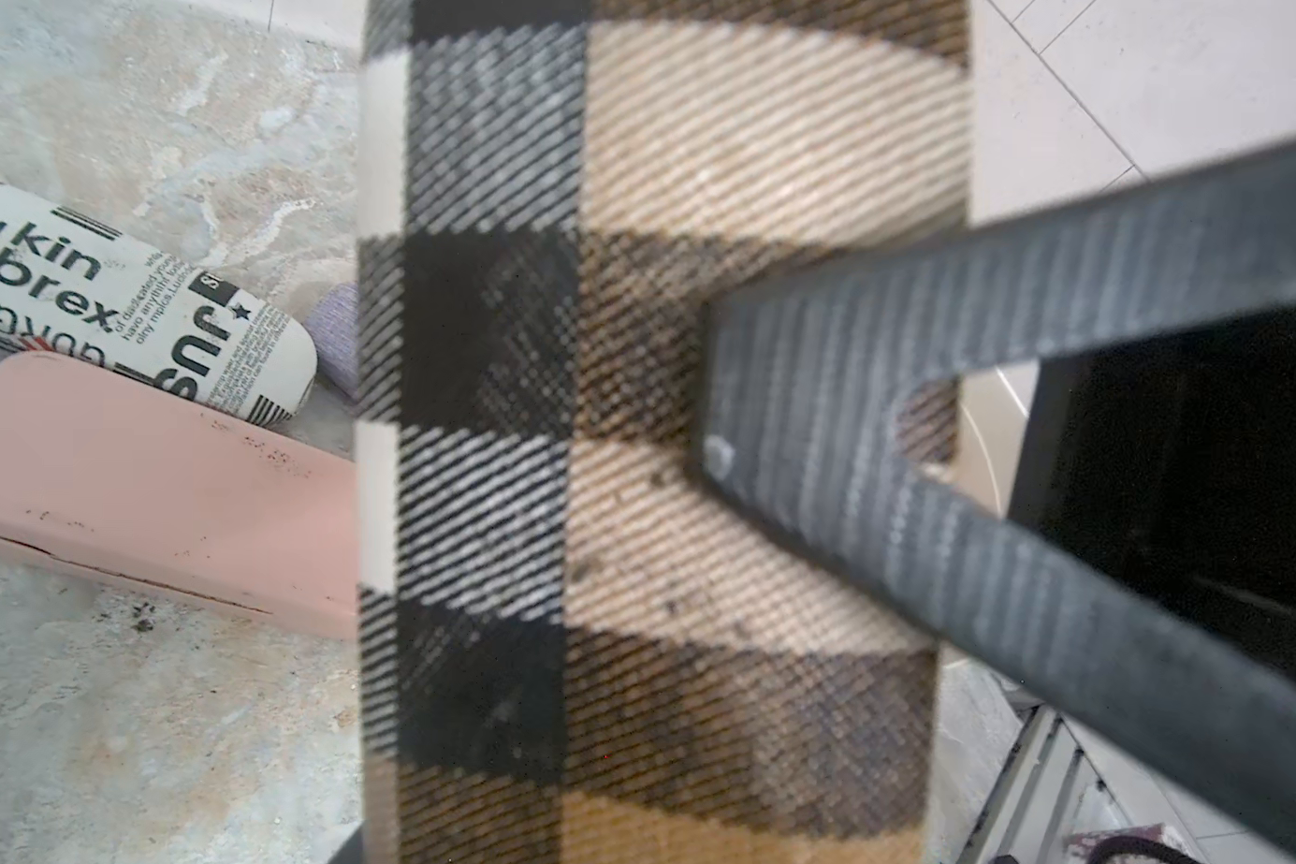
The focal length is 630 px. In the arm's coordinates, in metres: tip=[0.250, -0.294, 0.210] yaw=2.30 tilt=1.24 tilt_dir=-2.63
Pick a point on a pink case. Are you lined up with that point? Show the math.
Pink case: pixel (151, 501)
Going straight down, the gripper lands at: (617, 803)
Gap right in the picture ≈ -0.101 m
Gap up in the picture ≈ 0.118 m
Picture right, in the arm's axes = (cos(yaw), sin(yaw)) = (cos(2.30), sin(2.30)) = (-0.666, 0.746)
Picture up, in the arm's axes = (-sin(yaw), cos(yaw)) = (-0.746, -0.666)
Move = gap right * picture right + gap up * picture up = -0.101 * (-0.666, 0.746) + 0.118 * (-0.746, -0.666) = (-0.021, -0.154) m
Goal = tip + move = (0.250, -0.294) + (-0.021, -0.154) = (0.229, -0.448) m
Distance to move = sqrt((-0.021)^2 + (-0.154)^2) = 0.155 m
Lined up (within 0.02 m)? 0.155 >= 0.02, so no
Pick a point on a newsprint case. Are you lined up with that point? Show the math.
Newsprint case: pixel (83, 296)
Going straight down, the gripper lands at: (617, 803)
Gap right in the picture ≈ -0.155 m
Gap up in the picture ≈ 0.190 m
Picture right, in the arm's axes = (cos(yaw), sin(yaw)) = (cos(2.30), sin(2.30)) = (-0.666, 0.746)
Picture up, in the arm's axes = (-sin(yaw), cos(yaw)) = (-0.746, -0.666)
Move = gap right * picture right + gap up * picture up = -0.155 * (-0.666, 0.746) + 0.190 * (-0.746, -0.666) = (-0.039, -0.242) m
Goal = tip + move = (0.250, -0.294) + (-0.039, -0.242) = (0.211, -0.536) m
Distance to move = sqrt((-0.039)^2 + (-0.242)^2) = 0.245 m
Lined up (within 0.02 m)? 0.245 >= 0.02, so no
